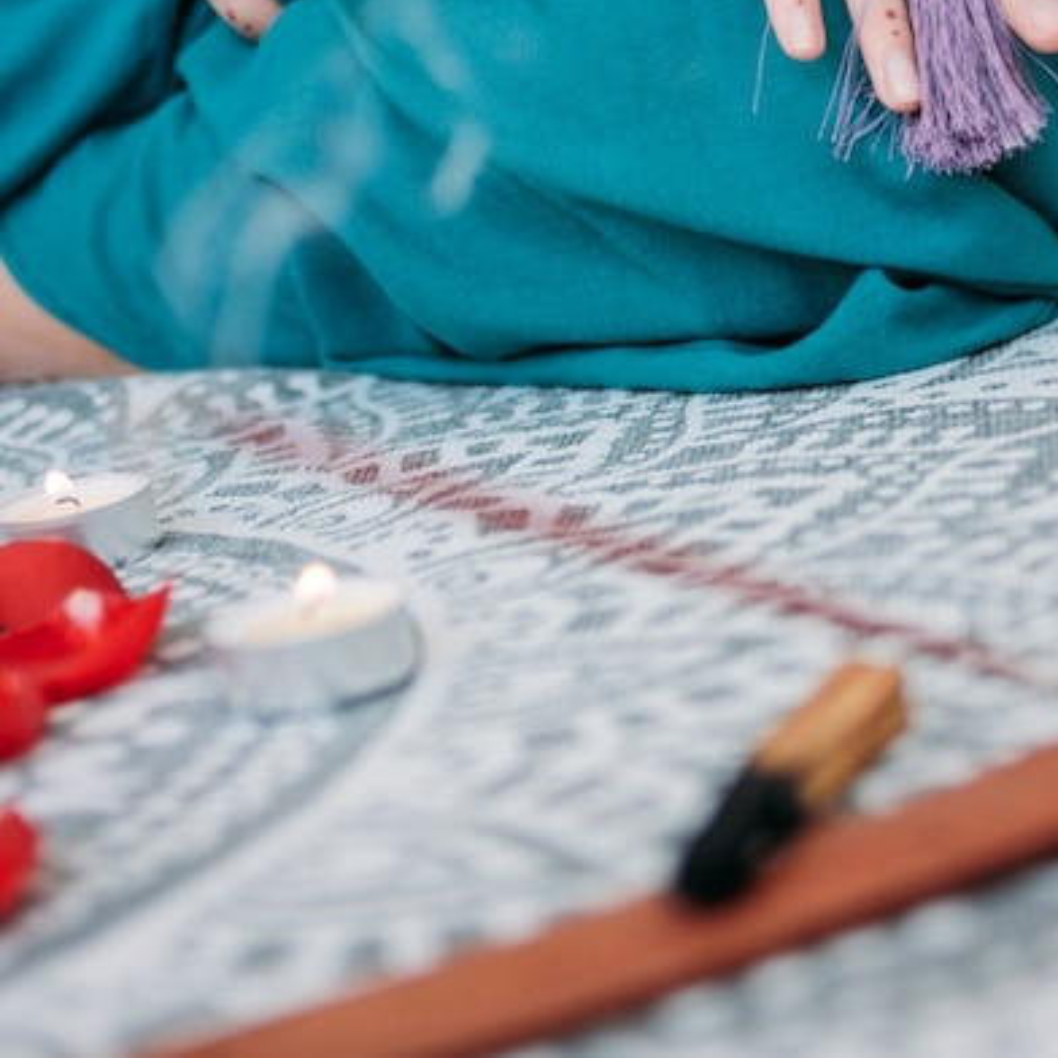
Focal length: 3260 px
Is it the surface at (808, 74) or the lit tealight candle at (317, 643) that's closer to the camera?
the lit tealight candle at (317, 643)

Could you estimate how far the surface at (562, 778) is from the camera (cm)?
59.2 cm

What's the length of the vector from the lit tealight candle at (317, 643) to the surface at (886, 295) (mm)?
220 mm

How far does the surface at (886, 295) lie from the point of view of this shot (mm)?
800 mm

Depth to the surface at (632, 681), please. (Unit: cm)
62.7 cm

